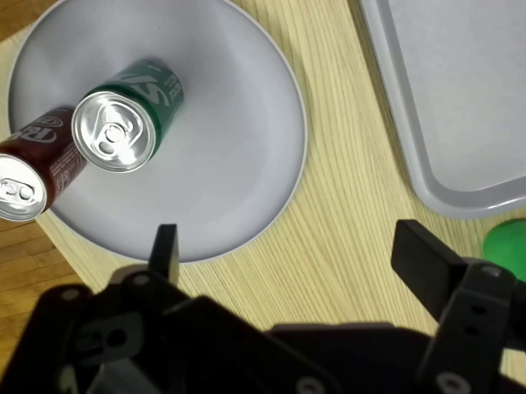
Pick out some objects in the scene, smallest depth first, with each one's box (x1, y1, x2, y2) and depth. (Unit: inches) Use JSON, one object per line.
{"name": "green soda can", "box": [71, 60, 184, 172], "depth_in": 9.7}
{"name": "round gray plate", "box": [8, 0, 307, 262], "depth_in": 14.4}

